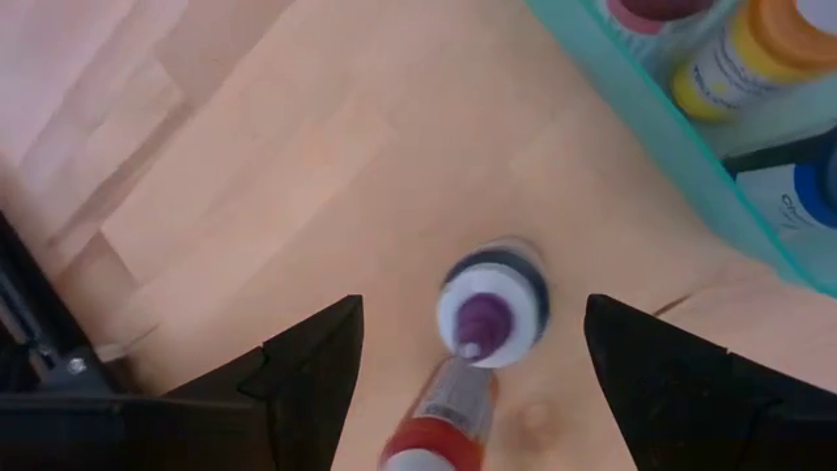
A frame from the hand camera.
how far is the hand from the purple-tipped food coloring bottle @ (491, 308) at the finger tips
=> 1.9 cm
